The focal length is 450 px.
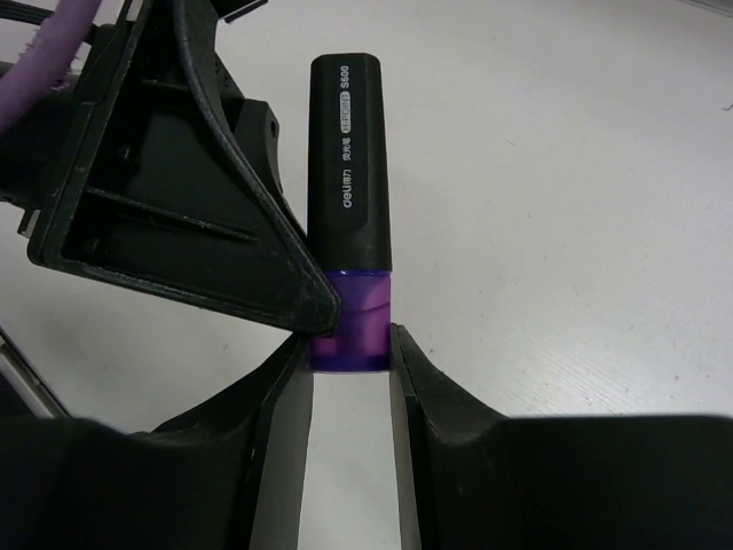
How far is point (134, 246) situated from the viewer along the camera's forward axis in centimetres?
13.9

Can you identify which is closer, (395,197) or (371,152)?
(371,152)

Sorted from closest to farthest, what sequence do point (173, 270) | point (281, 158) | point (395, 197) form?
1. point (173, 270)
2. point (395, 197)
3. point (281, 158)

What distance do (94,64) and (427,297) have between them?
0.889ft

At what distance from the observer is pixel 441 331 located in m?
0.35

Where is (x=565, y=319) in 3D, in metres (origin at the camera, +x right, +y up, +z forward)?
(0.150, -0.031, 0.345)

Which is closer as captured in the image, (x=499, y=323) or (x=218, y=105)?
(x=218, y=105)

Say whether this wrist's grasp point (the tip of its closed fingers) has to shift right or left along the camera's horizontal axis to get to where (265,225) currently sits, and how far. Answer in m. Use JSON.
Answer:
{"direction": "left", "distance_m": 0.026}

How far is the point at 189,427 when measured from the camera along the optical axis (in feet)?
0.23

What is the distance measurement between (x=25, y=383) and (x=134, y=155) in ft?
1.09

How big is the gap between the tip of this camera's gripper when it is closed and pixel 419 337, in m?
0.21

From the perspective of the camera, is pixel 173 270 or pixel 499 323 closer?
pixel 173 270

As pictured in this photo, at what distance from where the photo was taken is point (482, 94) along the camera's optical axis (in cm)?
45.2

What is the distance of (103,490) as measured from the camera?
36 millimetres

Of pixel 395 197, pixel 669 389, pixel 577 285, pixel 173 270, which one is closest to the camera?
pixel 173 270

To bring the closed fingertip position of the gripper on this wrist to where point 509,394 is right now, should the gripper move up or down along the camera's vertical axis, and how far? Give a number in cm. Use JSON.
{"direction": "down", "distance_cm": 6.5}

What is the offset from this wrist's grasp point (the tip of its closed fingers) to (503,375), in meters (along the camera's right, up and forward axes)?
(0.104, -0.052, 0.182)

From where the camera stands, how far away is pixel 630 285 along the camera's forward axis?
1.152ft

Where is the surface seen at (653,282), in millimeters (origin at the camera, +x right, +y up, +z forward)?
(222, -3, 350)

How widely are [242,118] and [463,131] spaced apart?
279 mm

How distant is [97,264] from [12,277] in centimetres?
37.5

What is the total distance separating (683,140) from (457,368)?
298 millimetres

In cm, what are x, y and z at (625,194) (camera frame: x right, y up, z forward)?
(22.1, 7.2, 38.6)

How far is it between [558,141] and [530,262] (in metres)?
0.13

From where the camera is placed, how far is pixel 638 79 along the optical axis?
440 millimetres

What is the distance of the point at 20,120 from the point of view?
0.518ft

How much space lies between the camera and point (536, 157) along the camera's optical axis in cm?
41.3
